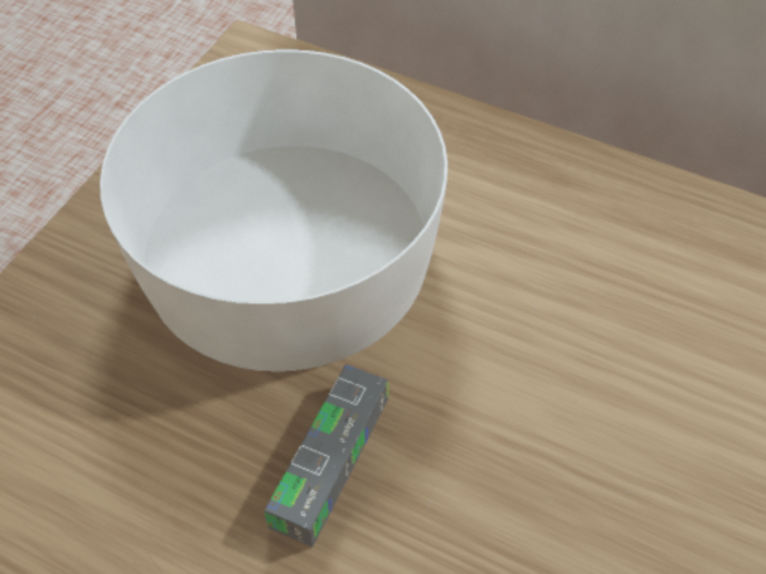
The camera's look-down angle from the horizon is 53°.
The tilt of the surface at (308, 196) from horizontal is 0°.
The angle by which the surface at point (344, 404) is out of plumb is 90°.
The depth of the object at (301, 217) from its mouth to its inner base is 10 centimeters.
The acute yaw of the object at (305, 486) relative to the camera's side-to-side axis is 66°.
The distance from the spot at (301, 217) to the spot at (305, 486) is 26 centimeters.
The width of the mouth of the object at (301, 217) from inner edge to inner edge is 25 centimeters.
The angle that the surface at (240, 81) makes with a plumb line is 4°.
